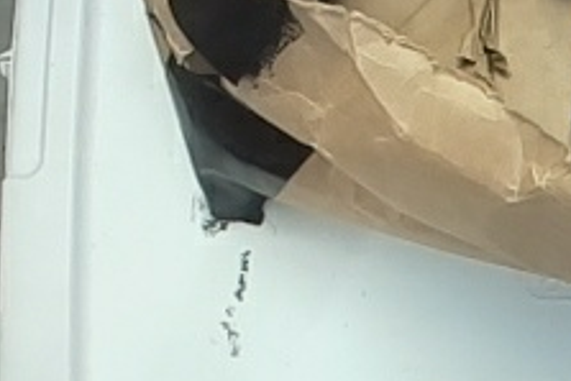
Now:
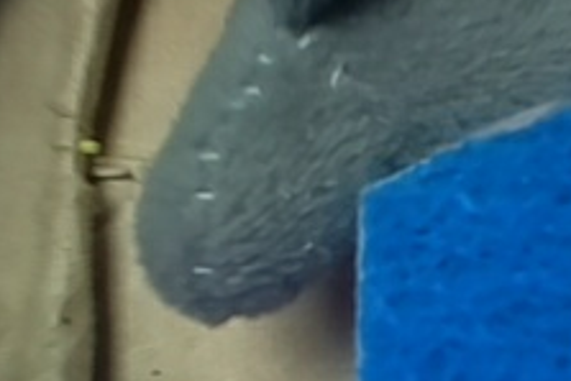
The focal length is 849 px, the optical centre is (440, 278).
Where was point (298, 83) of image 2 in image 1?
out of view
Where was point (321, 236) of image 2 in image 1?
out of view
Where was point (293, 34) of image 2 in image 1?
out of view
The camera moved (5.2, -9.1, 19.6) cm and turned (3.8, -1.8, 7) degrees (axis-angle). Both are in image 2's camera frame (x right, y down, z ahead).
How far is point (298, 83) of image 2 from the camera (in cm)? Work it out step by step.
Same point in image 1: out of view, so can't triangulate
Depth ≈ 6.5 cm
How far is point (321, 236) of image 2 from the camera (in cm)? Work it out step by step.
Same point in image 1: out of view, so can't triangulate
Depth ≈ 6.5 cm
